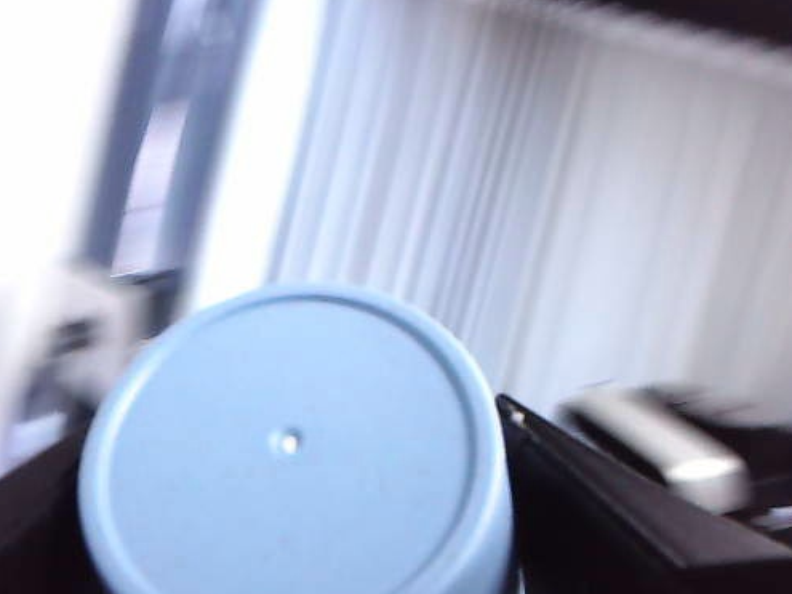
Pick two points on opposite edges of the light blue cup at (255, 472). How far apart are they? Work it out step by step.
Real size ~ 5.6 cm
Endpoints: (80, 472), (504, 472)
Size in pixels = 504 - 80 = 424 px
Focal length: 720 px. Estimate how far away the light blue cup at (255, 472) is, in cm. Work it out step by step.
Distance from the camera = focal length * real size / size in pixels = 720 * 5.6 / 424 = 9.5 cm
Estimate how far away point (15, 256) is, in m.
1.363
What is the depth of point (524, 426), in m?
0.116
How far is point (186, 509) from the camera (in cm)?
9.2
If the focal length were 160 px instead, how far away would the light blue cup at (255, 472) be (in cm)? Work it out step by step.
Distance from the camera = focal length * real size / size in pixels = 160 * 5.6 / 424 = 2.1 cm
